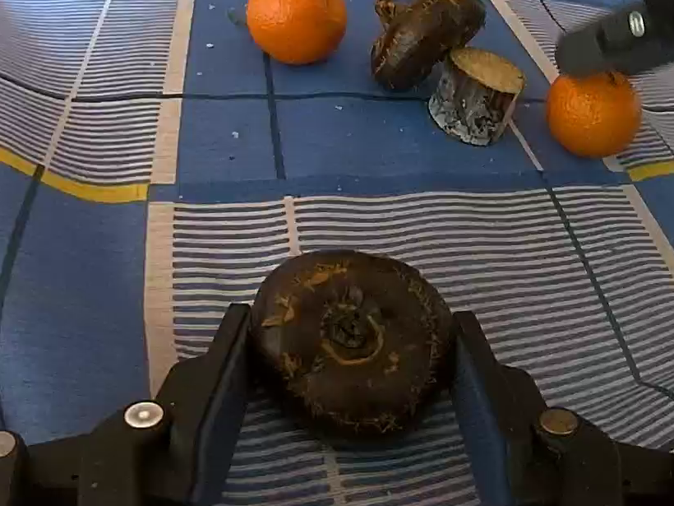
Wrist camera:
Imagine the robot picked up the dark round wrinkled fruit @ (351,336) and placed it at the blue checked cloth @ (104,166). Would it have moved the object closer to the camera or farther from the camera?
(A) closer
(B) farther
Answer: B
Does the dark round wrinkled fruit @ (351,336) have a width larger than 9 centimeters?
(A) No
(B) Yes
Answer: A
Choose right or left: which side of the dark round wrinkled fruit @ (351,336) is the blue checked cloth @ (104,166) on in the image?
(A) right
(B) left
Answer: B
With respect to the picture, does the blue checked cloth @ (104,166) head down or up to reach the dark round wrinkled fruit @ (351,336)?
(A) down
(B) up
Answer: A
